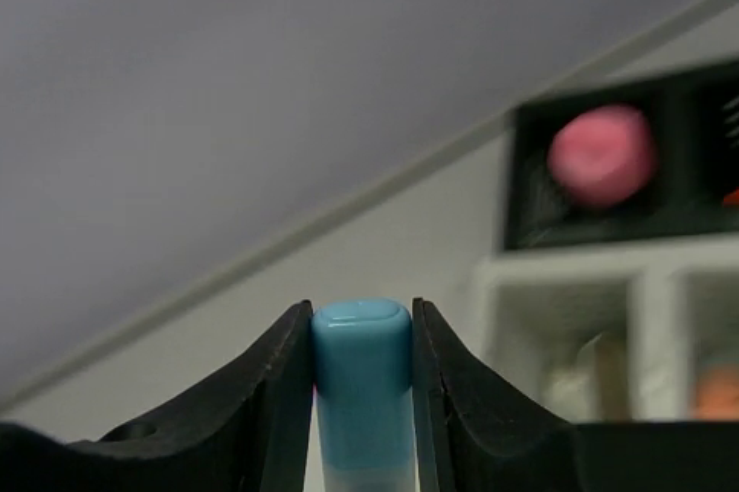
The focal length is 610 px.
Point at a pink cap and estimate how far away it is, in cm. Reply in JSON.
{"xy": [603, 153], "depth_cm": 30.9}
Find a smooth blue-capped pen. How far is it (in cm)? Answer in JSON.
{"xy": [362, 375], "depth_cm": 14.2}
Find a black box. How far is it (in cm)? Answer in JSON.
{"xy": [672, 196], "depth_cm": 30.3}
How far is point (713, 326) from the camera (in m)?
0.28
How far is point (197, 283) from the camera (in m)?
0.69
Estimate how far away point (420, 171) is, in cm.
59.4
